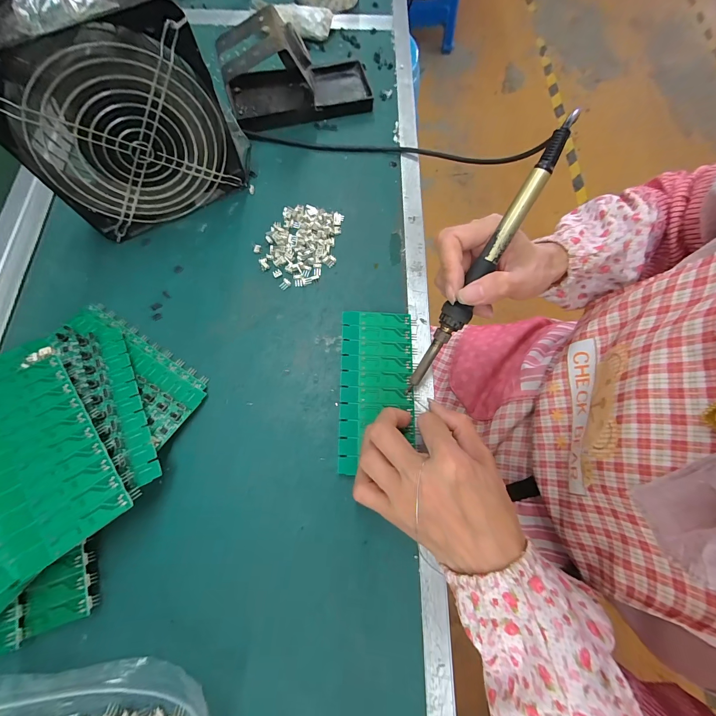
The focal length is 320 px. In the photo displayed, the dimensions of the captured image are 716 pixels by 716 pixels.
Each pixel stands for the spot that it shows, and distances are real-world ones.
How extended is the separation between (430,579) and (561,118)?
6.746 ft

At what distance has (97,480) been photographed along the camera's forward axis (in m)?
0.21

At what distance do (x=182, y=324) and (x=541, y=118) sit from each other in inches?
76.08

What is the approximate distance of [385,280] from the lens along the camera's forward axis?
313 mm

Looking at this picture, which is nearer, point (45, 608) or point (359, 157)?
point (45, 608)

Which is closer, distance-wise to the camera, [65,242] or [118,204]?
[118,204]

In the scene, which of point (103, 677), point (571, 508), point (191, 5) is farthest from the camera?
point (191, 5)

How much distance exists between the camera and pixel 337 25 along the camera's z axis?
1.402 ft

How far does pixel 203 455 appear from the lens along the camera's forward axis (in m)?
0.26

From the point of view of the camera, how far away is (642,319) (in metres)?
0.24

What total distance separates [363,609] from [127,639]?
0.16m

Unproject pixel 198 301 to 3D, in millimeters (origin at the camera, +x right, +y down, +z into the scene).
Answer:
(-152, -54, 302)

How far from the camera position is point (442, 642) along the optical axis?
22.4 centimetres

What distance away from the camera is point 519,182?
1291mm

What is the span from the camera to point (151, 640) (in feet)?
0.72

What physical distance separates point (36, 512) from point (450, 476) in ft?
0.85

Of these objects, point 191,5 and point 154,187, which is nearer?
point 154,187

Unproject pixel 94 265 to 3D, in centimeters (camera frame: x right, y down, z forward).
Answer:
(-25.9, -9.1, 31.3)

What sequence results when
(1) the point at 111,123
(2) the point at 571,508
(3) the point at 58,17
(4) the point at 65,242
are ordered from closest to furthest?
(3) the point at 58,17
(1) the point at 111,123
(2) the point at 571,508
(4) the point at 65,242

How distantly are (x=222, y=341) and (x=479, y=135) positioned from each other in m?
1.69

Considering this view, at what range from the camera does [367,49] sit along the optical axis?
0.41m

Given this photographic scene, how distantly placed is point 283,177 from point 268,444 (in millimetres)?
282

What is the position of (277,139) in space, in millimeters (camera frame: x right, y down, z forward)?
(-91, -247, 359)
